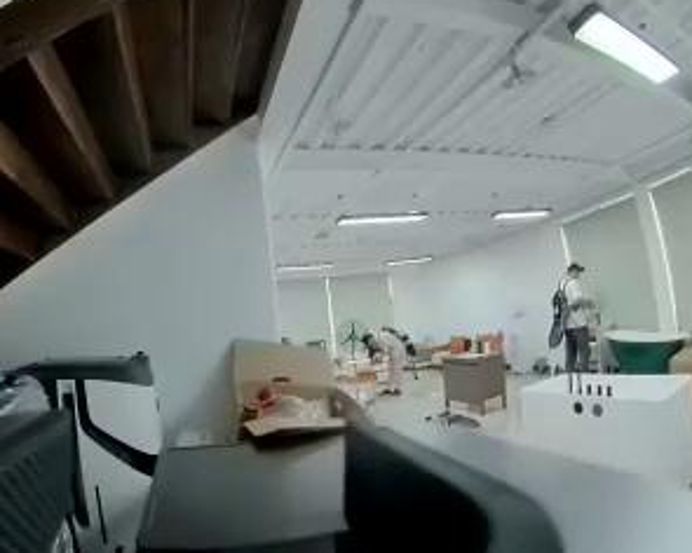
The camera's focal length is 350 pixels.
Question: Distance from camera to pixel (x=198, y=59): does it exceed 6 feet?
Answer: no

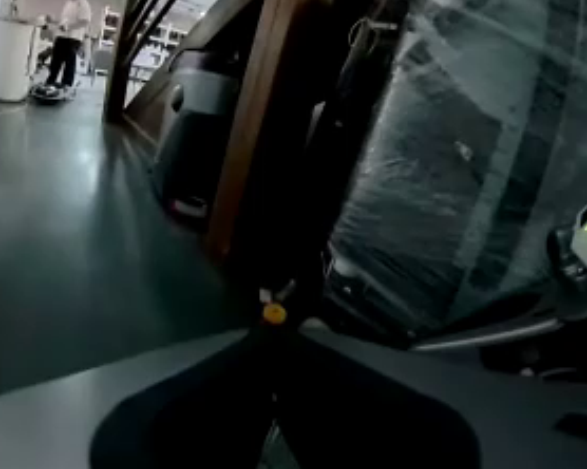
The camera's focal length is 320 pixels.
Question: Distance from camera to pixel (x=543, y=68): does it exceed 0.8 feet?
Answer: yes

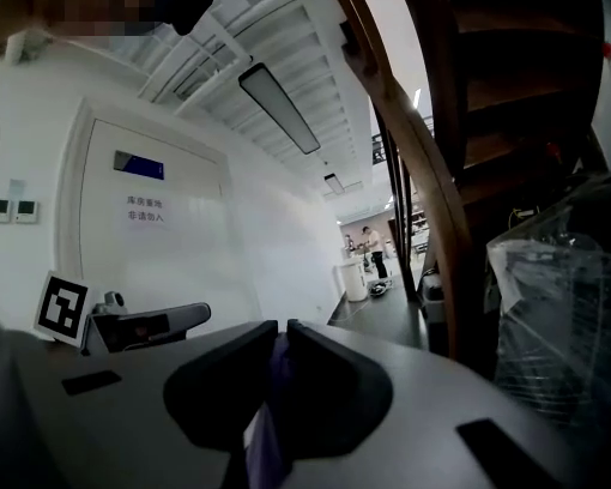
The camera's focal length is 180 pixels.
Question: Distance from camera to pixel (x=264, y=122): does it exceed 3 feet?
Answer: yes

